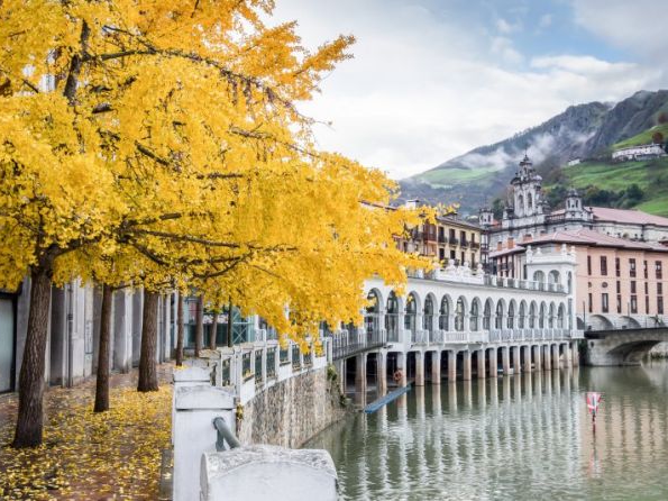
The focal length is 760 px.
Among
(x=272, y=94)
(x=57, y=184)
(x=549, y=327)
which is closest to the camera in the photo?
(x=57, y=184)

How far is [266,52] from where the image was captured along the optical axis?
14.4 m

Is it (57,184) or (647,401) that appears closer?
(57,184)

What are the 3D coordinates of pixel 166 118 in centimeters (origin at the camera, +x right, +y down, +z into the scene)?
(-226, -178, 1031)

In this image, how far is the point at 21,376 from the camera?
12578 mm

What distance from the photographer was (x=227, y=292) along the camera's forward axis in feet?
41.1

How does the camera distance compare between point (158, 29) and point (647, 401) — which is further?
point (647, 401)

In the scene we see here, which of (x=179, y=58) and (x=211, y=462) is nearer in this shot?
(x=211, y=462)

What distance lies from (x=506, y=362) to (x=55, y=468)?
2253 inches

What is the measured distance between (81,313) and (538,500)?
15659mm

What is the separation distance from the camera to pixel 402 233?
11.3 meters

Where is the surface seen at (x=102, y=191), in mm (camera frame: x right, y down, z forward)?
(-2845, -725, 9406)

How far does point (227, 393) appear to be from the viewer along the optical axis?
19.2ft

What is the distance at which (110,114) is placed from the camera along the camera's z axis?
11961mm

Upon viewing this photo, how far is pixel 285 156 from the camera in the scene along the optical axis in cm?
1120

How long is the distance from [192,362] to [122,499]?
12.9 ft

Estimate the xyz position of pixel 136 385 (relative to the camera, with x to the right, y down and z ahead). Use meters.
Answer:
(-6.19, 4.24, 23.94)

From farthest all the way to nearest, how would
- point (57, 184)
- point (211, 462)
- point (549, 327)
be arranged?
point (549, 327), point (57, 184), point (211, 462)

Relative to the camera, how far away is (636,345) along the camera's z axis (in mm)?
75812

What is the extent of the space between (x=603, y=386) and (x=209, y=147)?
49.2 m

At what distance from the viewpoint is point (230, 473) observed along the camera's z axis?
9.43 feet

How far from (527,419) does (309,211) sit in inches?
1176

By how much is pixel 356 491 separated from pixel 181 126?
45.4 feet
